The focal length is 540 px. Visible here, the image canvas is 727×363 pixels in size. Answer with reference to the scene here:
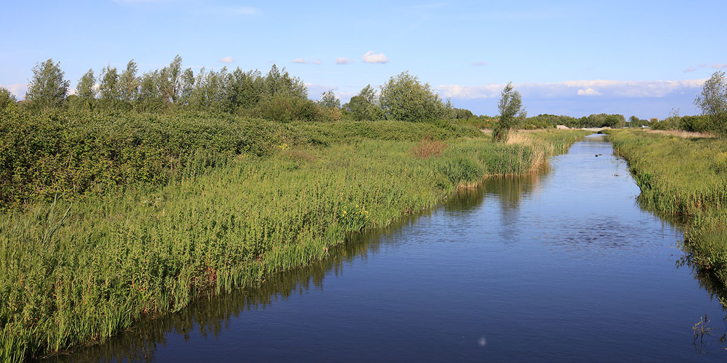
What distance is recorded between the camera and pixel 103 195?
1570cm

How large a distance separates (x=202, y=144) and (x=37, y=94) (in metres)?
61.9

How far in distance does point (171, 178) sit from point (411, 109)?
51.1 m

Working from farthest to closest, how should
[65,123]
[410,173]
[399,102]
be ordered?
[399,102]
[410,173]
[65,123]

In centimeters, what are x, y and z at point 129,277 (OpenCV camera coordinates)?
(-406, 167, 936)

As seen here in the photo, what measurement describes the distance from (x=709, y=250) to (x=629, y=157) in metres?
37.8

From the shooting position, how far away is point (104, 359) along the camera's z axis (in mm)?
8109

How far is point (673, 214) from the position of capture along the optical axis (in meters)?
20.8

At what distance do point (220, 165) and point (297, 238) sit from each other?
29.8ft

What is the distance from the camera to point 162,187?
56.1ft

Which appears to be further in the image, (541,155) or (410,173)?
(541,155)

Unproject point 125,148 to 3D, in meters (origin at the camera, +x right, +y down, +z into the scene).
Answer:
(-7.89, -1.09, 17.81)

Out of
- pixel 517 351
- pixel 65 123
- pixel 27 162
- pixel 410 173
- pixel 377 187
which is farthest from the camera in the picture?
pixel 410 173

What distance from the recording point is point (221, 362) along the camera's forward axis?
27.1ft

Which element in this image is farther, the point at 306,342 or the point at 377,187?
the point at 377,187

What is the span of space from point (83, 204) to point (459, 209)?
14.2 metres

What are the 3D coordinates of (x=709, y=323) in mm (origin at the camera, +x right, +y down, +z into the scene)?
(6354, 2618, 9875)

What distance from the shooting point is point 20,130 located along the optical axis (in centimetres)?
1482

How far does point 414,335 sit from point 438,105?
2609 inches

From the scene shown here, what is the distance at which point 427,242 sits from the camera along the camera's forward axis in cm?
1647

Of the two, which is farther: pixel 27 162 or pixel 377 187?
pixel 377 187

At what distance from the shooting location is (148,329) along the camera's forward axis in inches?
365

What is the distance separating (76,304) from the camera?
27.3ft
